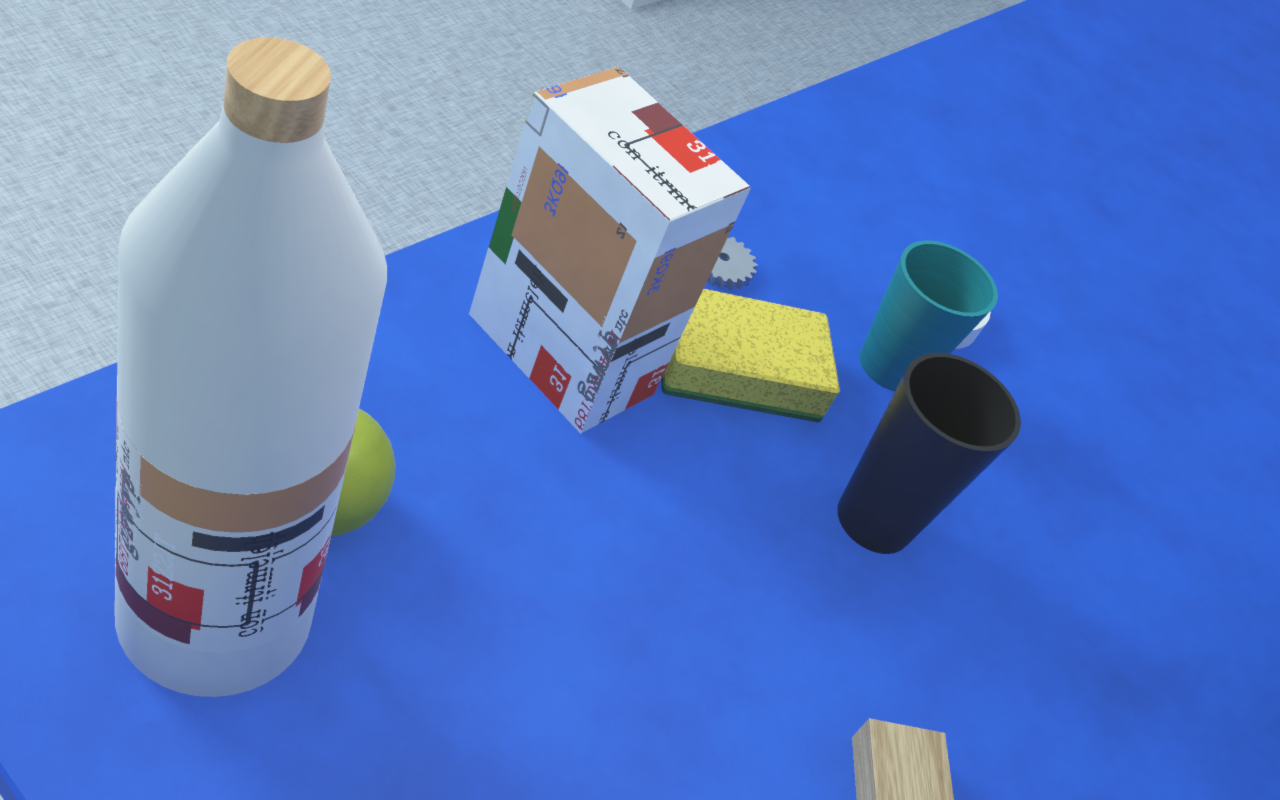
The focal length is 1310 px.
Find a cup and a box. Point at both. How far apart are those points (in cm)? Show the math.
Cup: at (923, 456), depth ≈ 68.8 cm
Box: at (602, 244), depth ≈ 67.3 cm
Offset in the image plane ≈ 20.1 cm
Depth offset = 68.8 - 67.3 = 1.5 cm
Straight-line distance = √(offset in the image plane² + depth offset²) = √(20.1² + 1.5²) = 20.2 cm
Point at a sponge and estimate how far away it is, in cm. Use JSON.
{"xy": [755, 358], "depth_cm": 78.8}
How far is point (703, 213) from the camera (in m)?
0.651
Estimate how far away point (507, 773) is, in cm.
60.3
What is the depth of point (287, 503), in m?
0.490
